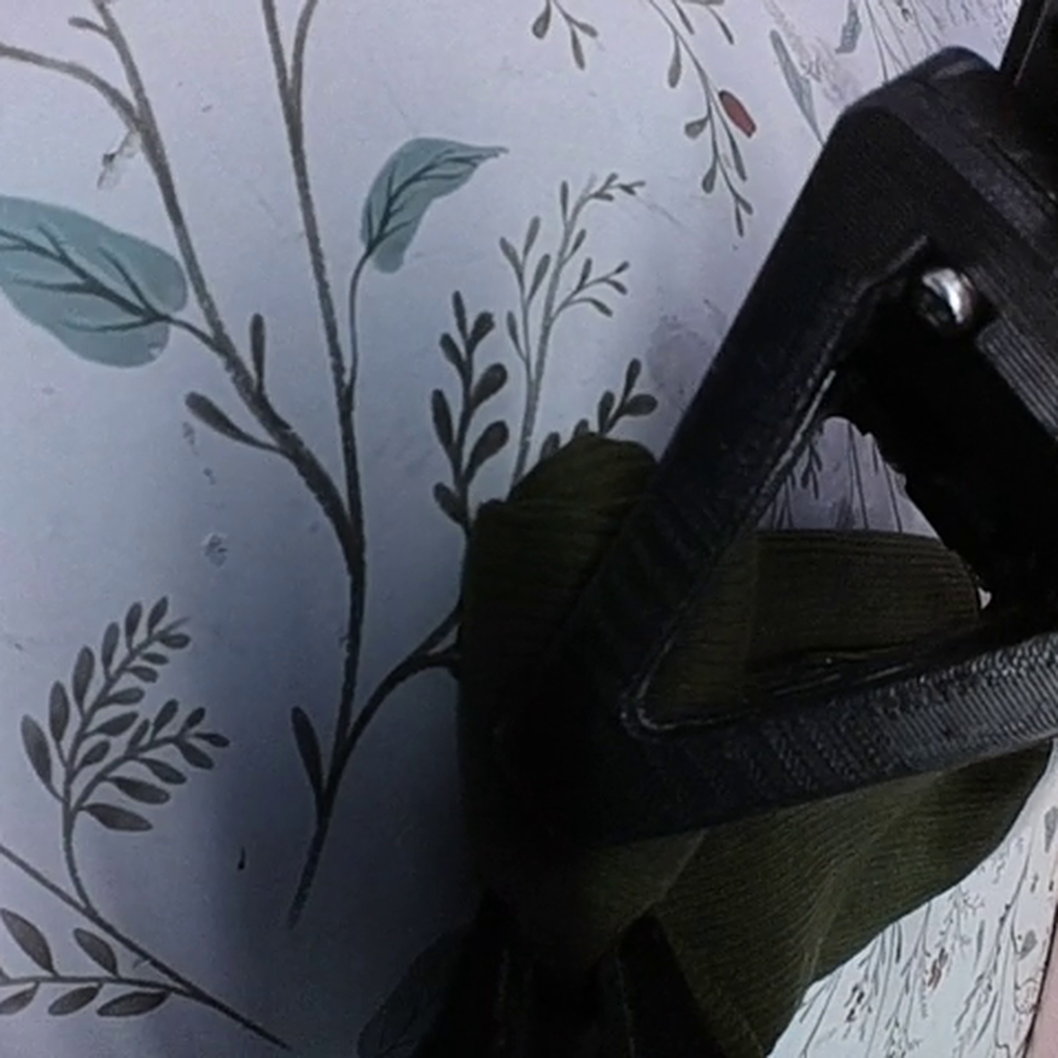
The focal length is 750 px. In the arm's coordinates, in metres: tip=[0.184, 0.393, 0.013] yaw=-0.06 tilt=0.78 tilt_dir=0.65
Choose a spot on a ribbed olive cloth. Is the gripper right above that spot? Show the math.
Ribbed olive cloth: at (765, 902)
Where the gripper would land: (537, 891)
Gap right in the image ≈ 0.037 m
Gap up in the image ≈ -0.011 m
Image right, in the arm's axes = (cos(yaw), sin(yaw)) = (cos(-0.06), sin(-0.06)) = (0.998, -0.060)
Image up, in the arm's axes = (-sin(yaw), cos(yaw)) = (0.060, 0.998)
Move = gap right · image right + gap up · image up = 0.037 · (0.998, -0.060) + (-0.011) · (0.060, 0.998) = (0.036, -0.013) m
New position = tip + move = (0.184, 0.393) + (0.036, -0.013) = (0.220, 0.380) m
Distance to move = √(0.036² + (-0.013)²) = 0.038 m
Lined up (within 0.02 m)? 0.038 ≥ 0.02, so no
